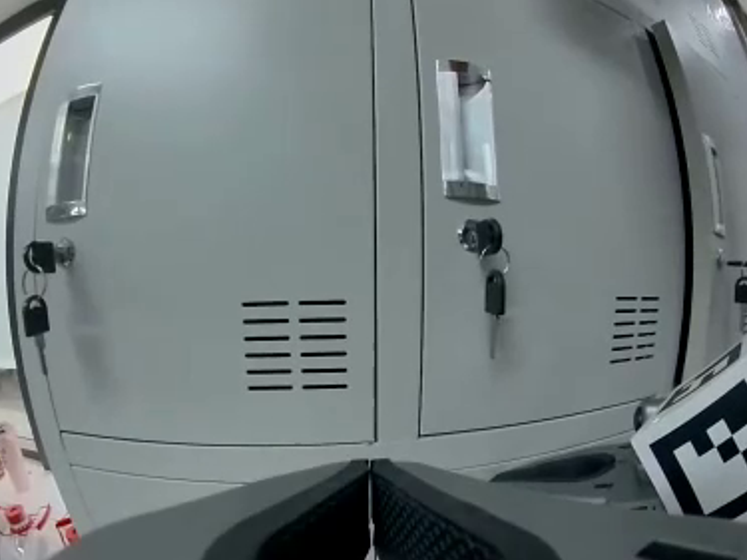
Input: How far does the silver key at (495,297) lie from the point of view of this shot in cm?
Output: 16.5
